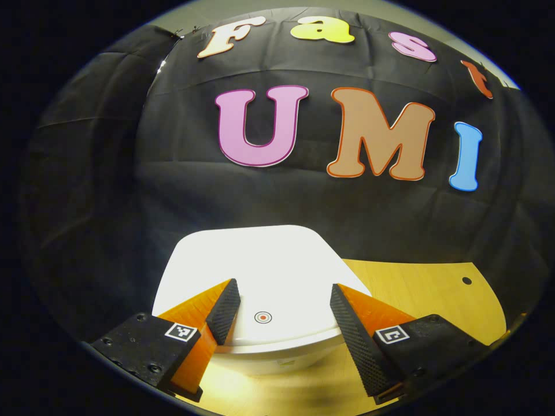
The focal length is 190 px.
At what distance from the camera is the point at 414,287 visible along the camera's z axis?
15.86 inches

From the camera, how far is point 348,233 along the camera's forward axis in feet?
1.887

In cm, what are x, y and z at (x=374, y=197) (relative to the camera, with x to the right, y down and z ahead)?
(29.6, -3.6, 50.1)

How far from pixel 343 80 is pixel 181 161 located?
64.4 cm

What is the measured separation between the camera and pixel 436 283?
1.273 ft

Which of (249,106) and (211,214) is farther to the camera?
(211,214)

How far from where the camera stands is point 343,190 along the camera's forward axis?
0.517 m

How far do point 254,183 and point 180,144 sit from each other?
1.149 feet

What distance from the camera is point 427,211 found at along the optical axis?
46.0 cm

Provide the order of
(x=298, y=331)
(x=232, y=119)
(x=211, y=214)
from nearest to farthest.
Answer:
(x=298, y=331), (x=232, y=119), (x=211, y=214)

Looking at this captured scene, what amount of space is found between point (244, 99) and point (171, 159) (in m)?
0.389

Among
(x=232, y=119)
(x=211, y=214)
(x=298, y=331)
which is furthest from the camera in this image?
(x=211, y=214)

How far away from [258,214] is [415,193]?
0.537 meters

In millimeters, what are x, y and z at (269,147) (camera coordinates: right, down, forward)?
(-27, -207, 518)

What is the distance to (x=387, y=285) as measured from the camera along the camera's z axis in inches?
17.38

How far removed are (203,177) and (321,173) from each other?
0.411 metres

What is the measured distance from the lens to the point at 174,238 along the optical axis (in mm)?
787

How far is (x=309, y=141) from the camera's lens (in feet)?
1.578

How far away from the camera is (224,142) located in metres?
0.547

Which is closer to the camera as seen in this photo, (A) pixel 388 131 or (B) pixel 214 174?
(A) pixel 388 131

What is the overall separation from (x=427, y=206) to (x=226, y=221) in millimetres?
727

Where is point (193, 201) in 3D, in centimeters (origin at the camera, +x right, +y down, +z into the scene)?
(-33.5, -2.8, 67.4)

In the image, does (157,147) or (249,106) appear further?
(157,147)
